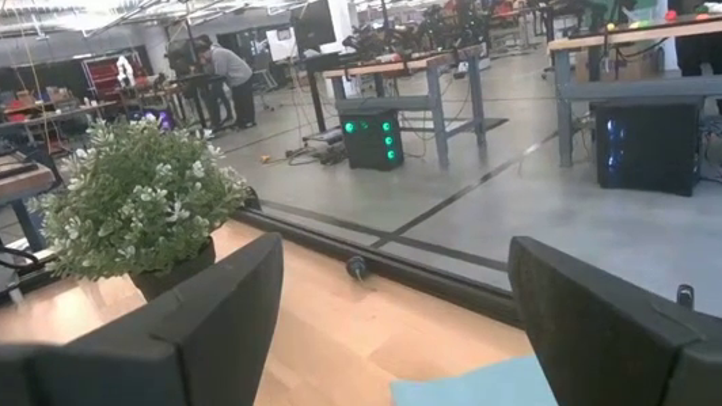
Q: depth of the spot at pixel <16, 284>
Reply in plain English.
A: 600 mm.
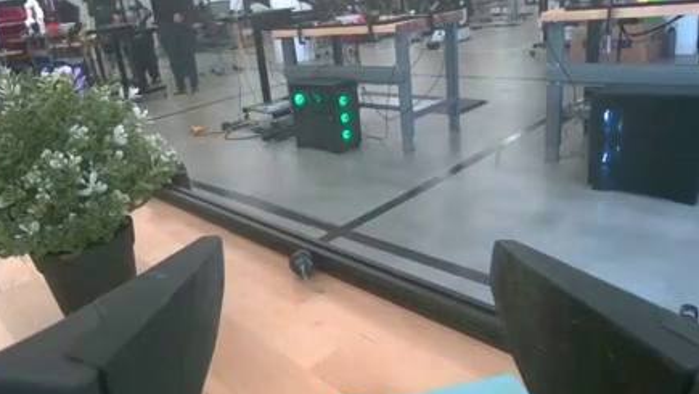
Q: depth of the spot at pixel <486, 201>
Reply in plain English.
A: 2532 mm.
